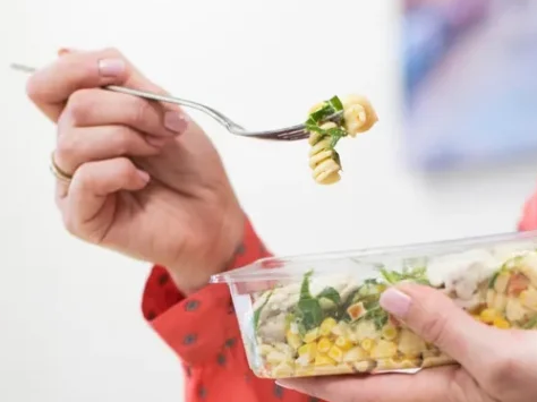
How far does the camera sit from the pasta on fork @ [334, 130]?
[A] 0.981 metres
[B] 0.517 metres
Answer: A
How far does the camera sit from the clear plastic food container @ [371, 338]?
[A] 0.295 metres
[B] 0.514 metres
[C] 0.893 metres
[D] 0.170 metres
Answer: C
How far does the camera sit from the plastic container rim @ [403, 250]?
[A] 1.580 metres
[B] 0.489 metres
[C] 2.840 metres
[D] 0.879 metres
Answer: D
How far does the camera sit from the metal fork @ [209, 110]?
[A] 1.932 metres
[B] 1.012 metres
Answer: B
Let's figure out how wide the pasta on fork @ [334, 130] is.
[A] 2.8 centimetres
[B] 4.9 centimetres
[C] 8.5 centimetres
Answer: A
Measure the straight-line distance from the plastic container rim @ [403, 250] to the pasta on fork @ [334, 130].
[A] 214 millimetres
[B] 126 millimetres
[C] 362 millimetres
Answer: B
